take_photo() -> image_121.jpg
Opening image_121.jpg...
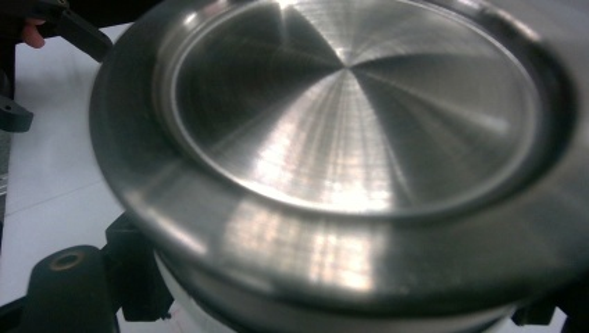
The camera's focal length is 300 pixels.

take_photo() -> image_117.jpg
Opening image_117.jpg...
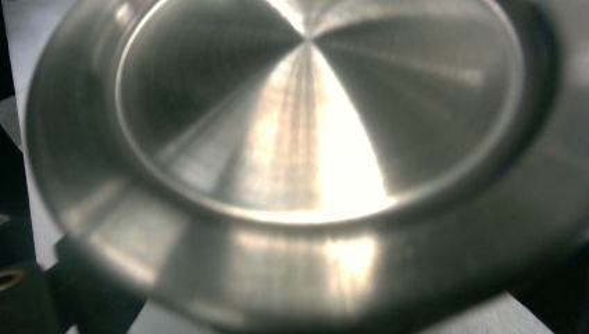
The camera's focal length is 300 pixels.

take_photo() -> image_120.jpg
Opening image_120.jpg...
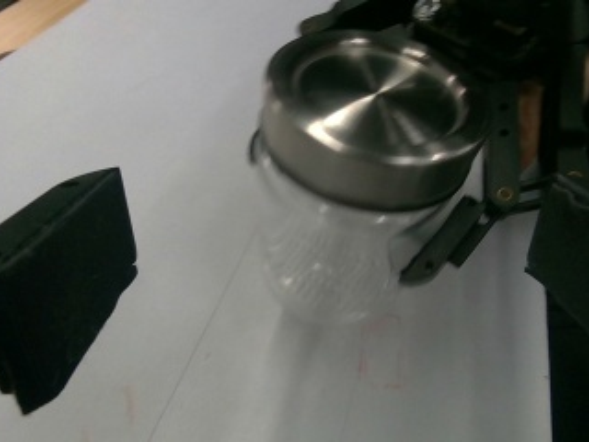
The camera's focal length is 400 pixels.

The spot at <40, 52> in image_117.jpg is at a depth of 228 mm.
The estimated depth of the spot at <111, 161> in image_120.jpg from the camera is 318 mm.
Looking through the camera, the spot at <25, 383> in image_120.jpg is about 60 mm away.
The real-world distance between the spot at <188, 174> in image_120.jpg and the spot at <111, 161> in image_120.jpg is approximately 63 mm.
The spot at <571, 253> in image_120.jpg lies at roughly 73 mm from the camera.
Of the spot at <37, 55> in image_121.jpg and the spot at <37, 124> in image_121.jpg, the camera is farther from the spot at <37, 55> in image_121.jpg.
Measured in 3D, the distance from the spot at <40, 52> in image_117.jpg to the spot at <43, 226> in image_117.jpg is 165 mm.
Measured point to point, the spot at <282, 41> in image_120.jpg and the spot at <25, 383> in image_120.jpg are 442 mm apart.
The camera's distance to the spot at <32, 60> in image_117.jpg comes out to 225 mm.
